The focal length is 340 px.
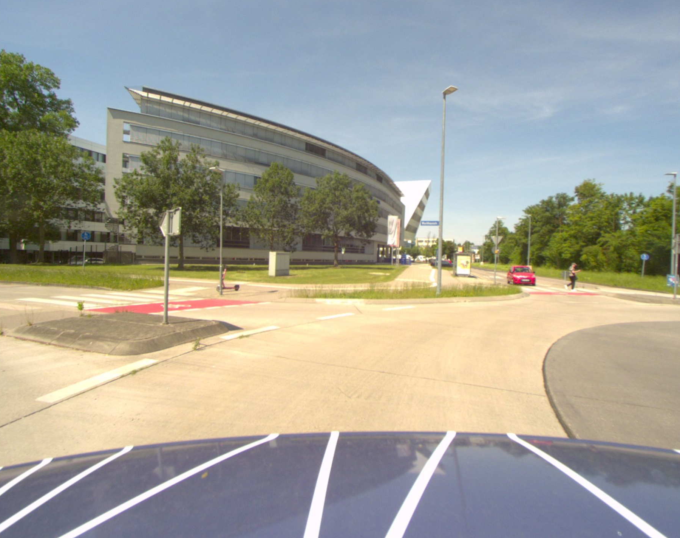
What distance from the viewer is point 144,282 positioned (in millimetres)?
17279

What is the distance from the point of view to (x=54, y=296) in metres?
13.9

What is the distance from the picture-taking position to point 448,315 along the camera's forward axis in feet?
38.0

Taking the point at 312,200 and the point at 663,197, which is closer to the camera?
the point at 312,200

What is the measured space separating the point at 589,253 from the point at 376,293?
51.0 metres

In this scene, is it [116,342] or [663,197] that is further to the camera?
[663,197]

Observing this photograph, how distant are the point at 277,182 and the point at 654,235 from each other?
4118cm

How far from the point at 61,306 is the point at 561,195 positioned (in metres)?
87.6

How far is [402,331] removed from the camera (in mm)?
8572

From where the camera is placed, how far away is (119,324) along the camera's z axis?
24.6 feet

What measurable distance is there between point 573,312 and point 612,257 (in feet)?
169

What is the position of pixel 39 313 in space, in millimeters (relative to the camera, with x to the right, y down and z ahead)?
(-8433, 1219, 9542)

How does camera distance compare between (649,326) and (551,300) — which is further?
(551,300)

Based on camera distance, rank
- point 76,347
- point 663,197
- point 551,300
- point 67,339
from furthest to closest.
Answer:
point 663,197 > point 551,300 > point 67,339 > point 76,347

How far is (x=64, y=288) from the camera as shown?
1653cm

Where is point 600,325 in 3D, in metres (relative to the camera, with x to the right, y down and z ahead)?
(7.58, 1.62, 10.21)

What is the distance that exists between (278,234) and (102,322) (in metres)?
30.8

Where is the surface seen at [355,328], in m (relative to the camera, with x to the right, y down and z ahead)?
(0.39, 1.51, 8.81)

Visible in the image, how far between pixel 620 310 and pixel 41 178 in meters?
45.8

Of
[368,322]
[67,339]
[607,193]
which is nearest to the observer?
[67,339]

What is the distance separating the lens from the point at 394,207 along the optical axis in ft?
256

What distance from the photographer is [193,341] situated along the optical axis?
251 inches

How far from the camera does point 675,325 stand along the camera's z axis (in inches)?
409
